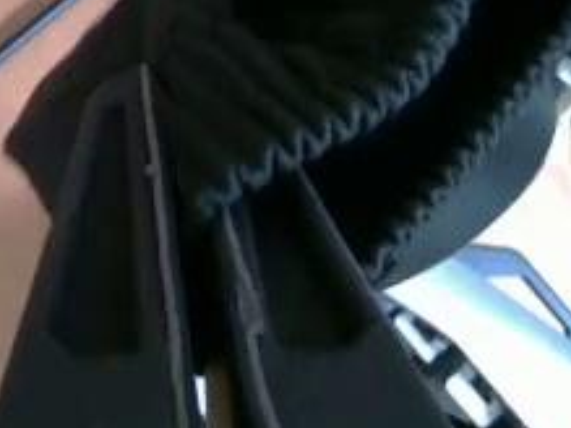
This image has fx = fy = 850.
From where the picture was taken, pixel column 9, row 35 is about 117 centimeters away.
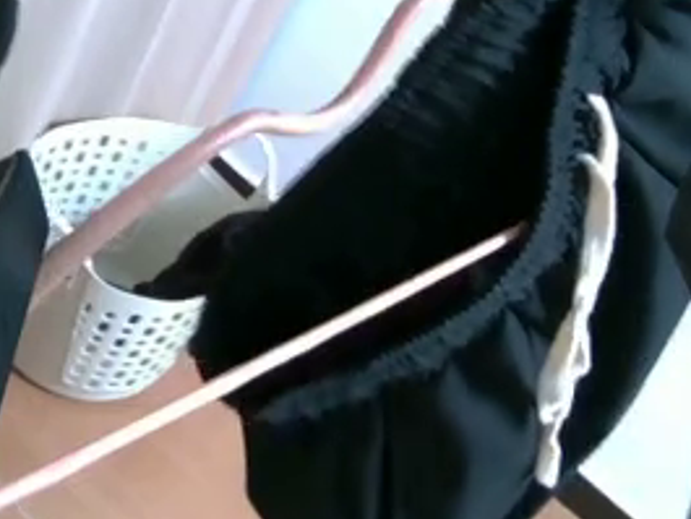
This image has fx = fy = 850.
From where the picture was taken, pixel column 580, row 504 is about 180 centimeters away.
